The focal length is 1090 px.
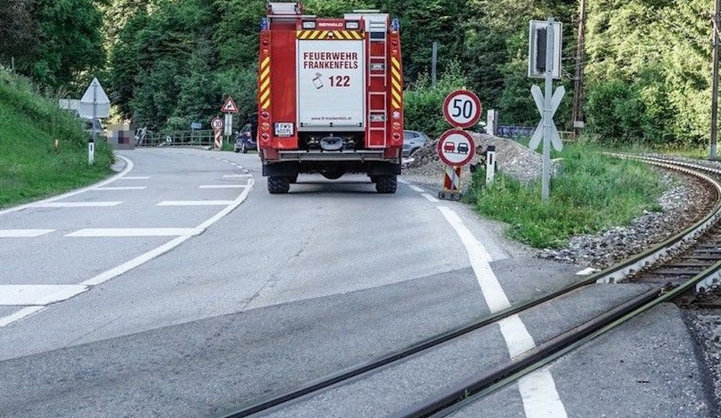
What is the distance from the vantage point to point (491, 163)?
65.7 feet

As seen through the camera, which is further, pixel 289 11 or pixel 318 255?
pixel 289 11

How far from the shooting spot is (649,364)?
659cm

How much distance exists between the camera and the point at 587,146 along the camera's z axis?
37.7 meters

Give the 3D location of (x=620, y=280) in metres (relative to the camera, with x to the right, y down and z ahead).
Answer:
(2.51, 0.70, 10.39)

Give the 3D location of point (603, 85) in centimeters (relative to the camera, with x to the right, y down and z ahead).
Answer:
(1280, -651, 5646)

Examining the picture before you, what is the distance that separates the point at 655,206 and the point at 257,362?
43.1 feet

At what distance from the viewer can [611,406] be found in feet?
18.4

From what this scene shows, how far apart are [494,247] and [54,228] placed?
6.08 meters

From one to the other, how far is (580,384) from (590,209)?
10507mm

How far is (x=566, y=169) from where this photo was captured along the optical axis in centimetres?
2489

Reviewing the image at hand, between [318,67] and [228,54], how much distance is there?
189ft

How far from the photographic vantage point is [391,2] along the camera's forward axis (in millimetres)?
73942

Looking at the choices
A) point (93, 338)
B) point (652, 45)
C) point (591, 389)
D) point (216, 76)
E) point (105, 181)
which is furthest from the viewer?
point (216, 76)

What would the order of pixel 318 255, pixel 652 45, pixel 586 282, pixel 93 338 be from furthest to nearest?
pixel 652 45 > pixel 318 255 > pixel 586 282 > pixel 93 338

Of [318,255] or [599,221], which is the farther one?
[599,221]

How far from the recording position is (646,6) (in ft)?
189

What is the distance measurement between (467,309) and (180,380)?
117 inches

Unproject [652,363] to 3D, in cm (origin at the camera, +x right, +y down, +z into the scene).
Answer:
(179, 95, 660)

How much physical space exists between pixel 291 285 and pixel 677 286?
11.5ft

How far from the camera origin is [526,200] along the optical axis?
16969 millimetres

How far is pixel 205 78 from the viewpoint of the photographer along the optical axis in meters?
77.4
